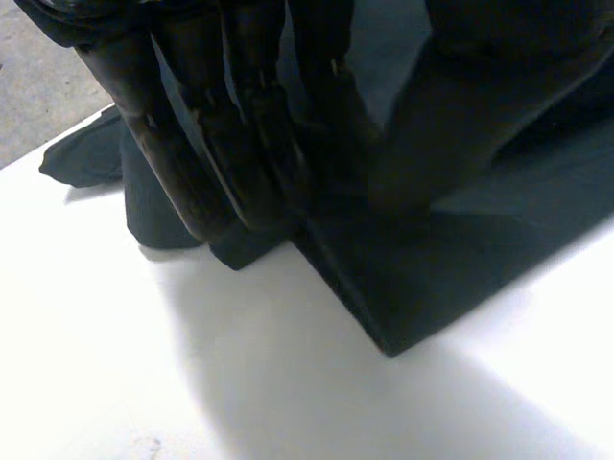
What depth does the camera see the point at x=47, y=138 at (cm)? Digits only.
53.1
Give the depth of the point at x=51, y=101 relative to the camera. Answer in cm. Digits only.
52.2
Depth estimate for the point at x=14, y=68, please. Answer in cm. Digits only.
48.8
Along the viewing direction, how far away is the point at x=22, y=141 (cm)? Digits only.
51.7
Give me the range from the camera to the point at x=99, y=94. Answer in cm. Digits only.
55.3
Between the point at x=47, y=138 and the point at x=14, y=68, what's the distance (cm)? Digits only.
9.2
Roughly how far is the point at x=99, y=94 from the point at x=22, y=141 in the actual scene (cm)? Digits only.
12.2
